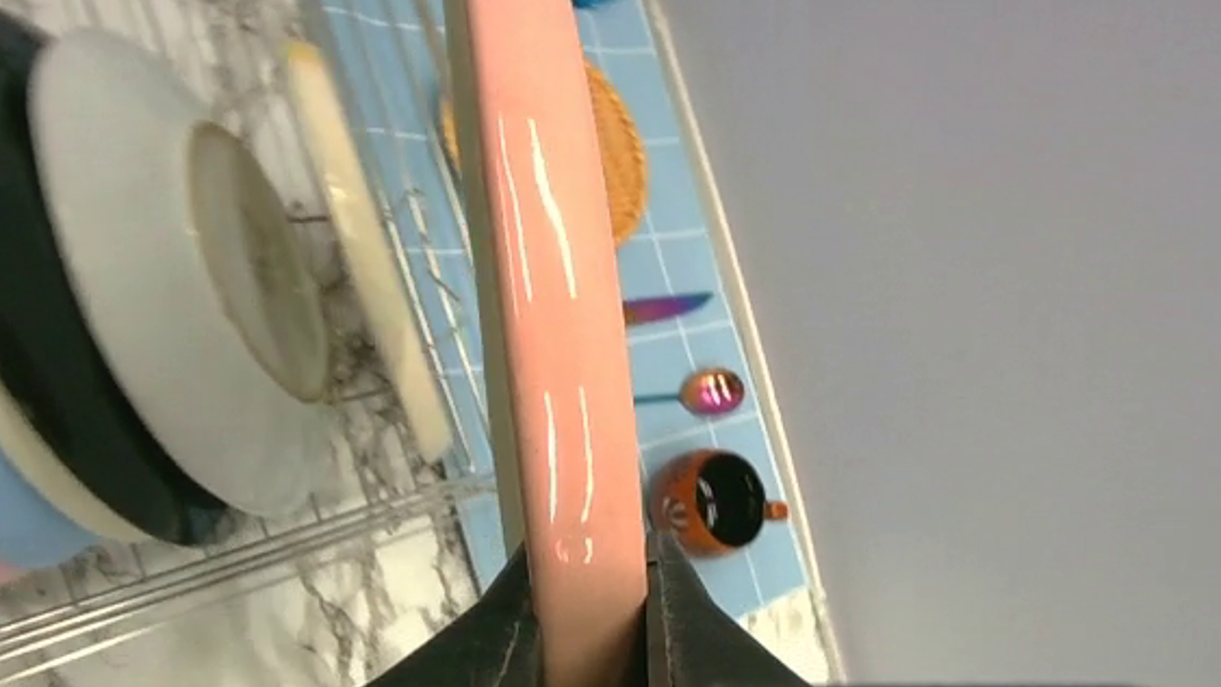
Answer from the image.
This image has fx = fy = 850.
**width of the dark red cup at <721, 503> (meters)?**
0.087 m

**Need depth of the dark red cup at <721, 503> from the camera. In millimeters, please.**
645 mm

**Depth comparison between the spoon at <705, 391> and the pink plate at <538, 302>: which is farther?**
the spoon

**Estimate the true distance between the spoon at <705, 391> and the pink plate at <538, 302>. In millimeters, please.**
595 mm

